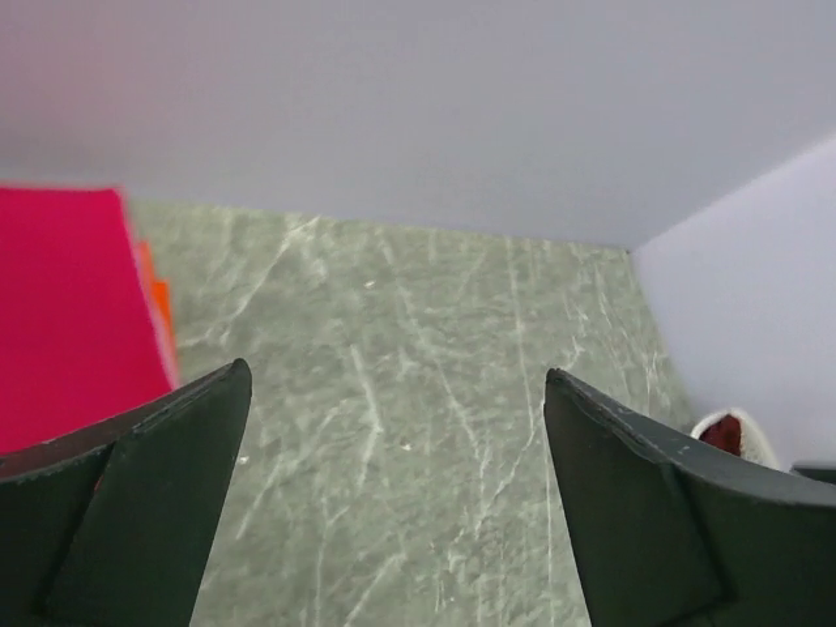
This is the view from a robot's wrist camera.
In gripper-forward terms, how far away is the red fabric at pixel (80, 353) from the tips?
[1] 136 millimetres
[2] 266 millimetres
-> 1
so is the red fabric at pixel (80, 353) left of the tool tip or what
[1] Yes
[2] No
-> 1
